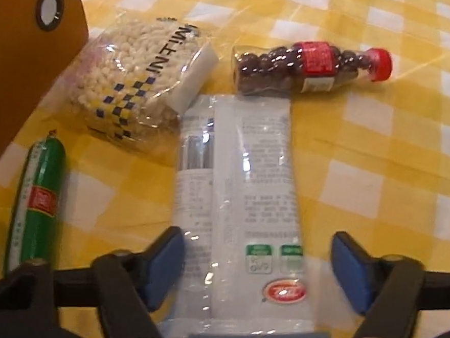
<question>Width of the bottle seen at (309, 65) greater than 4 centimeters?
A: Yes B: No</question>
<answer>B</answer>
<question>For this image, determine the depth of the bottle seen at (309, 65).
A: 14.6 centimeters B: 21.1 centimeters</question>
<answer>B</answer>
